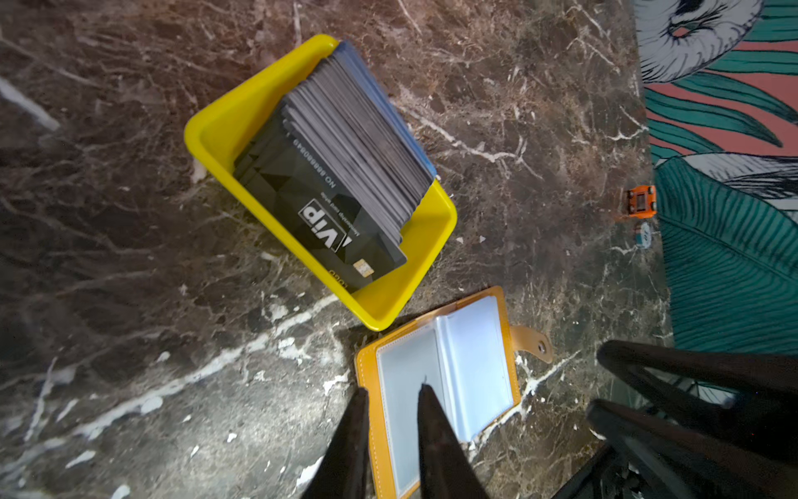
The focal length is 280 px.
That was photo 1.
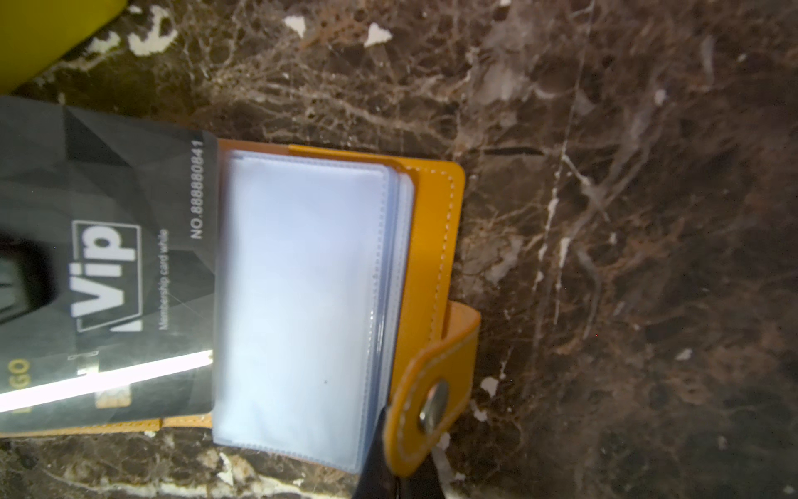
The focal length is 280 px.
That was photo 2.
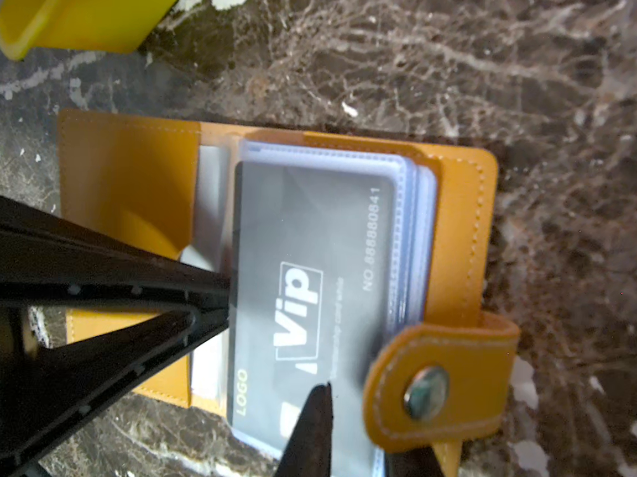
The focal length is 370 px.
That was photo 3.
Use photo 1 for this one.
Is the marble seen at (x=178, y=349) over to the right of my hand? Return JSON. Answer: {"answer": false}
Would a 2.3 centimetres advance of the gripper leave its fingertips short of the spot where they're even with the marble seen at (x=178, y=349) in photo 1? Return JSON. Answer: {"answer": true}
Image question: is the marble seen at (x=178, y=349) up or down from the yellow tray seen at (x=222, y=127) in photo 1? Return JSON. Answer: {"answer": "down"}
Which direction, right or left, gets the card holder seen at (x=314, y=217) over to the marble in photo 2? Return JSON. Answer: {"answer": "right"}
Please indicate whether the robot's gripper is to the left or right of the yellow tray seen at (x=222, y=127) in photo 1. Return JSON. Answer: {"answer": "right"}
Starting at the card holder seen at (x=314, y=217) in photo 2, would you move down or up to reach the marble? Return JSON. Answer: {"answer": "up"}
